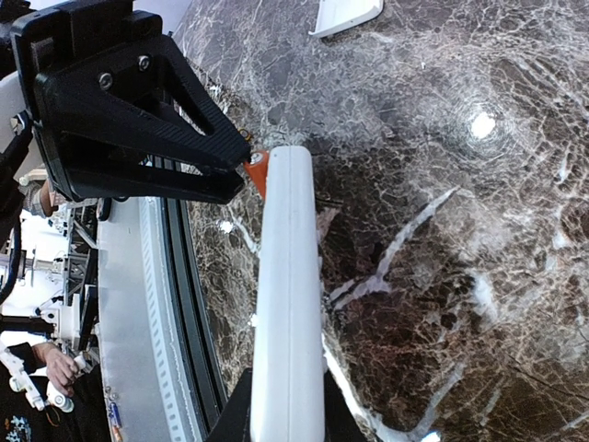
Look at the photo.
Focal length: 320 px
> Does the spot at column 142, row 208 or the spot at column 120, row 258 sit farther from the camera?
The spot at column 120, row 258.
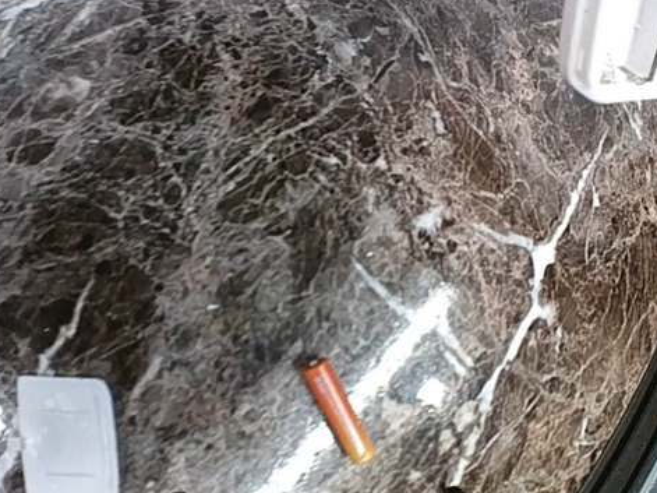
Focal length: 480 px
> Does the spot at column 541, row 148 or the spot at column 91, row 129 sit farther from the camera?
The spot at column 541, row 148.
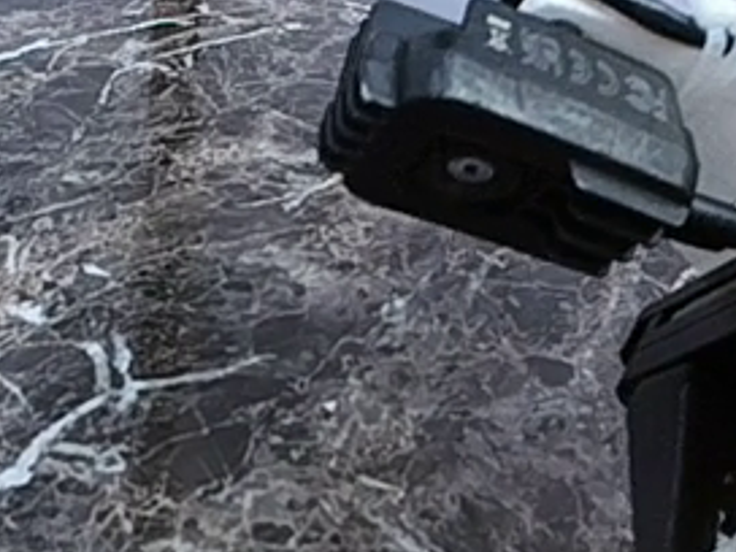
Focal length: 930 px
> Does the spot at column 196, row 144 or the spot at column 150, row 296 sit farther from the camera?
The spot at column 196, row 144.
